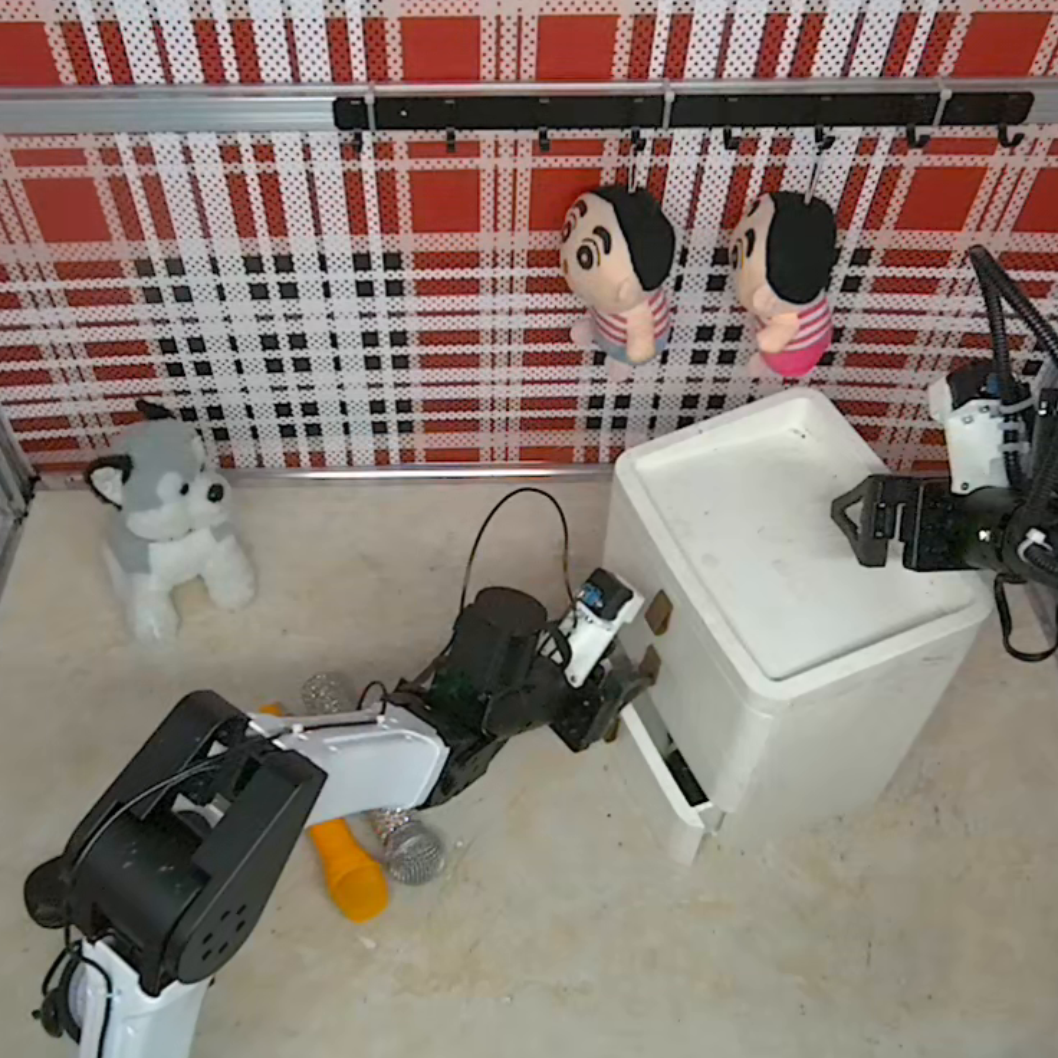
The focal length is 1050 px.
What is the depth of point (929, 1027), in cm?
85.2
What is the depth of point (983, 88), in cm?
89.9
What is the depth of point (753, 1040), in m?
0.838
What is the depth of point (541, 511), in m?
0.812
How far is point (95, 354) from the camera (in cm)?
114.6
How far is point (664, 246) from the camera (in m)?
0.961
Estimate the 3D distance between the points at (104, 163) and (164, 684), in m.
0.503
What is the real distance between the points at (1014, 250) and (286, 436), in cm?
80.9
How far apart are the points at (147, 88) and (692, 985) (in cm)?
89.2
